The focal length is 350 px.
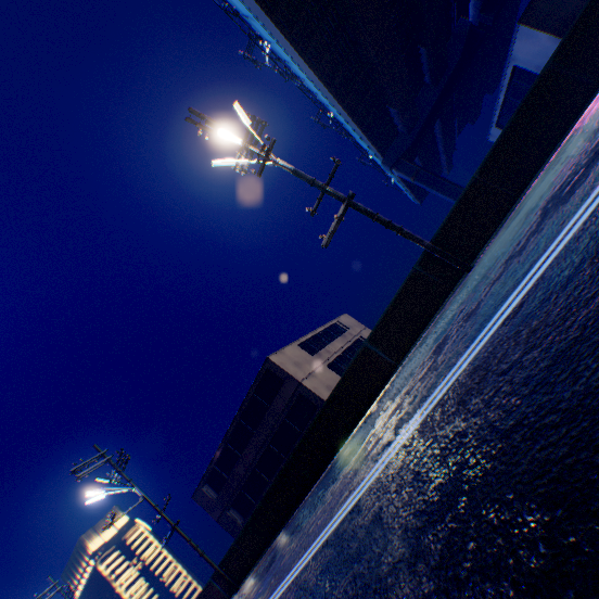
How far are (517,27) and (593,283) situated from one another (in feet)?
73.4

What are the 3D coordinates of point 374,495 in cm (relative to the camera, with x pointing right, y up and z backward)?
(64, -165, -284)

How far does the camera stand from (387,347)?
11.0m

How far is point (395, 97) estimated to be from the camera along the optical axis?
32103 mm

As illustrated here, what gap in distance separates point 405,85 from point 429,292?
29851 mm

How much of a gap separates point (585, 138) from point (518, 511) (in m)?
6.18

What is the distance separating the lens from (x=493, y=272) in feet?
16.3

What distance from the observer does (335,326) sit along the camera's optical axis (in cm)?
3909

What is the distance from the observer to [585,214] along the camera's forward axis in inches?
98.7

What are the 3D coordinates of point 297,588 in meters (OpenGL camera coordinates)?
(-0.01, -2.83, -3.26)

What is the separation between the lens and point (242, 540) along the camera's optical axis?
574 inches

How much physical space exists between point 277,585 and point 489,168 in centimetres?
1022

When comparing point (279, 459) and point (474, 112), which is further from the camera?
point (474, 112)

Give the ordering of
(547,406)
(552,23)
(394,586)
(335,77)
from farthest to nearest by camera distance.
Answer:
(335,77) > (552,23) > (394,586) > (547,406)

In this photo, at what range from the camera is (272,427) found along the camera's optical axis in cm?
2551

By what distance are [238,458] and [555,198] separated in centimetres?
2907

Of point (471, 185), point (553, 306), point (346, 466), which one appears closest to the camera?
point (553, 306)

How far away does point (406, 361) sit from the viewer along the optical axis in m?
9.60

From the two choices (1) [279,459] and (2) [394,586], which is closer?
(2) [394,586]

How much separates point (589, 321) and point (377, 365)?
397 inches

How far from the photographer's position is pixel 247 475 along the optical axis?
88.9ft

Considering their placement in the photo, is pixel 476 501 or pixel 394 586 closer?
pixel 476 501

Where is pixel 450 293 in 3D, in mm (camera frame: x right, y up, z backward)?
(4316, 146, -9912)
